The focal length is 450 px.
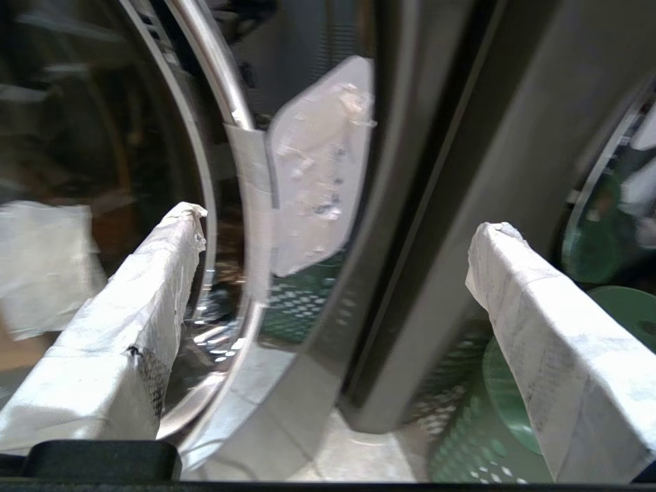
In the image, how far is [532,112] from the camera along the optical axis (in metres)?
0.260

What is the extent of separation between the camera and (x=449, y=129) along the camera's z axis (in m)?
0.266

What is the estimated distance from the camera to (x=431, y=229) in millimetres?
331

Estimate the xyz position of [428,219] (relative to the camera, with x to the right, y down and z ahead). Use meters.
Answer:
(0.069, -0.019, 0.322)

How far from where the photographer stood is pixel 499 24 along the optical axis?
0.222 meters

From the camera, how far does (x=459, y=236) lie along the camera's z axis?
33.9 cm

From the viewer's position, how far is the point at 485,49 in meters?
0.229

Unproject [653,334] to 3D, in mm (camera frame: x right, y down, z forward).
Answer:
(358, 98, 518)

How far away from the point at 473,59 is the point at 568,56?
0.160 ft

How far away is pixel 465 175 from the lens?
29.1 centimetres

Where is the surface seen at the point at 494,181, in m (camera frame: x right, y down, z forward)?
(0.107, -0.042, 0.300)

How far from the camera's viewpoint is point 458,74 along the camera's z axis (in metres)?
0.243

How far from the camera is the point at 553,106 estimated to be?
10.39 inches
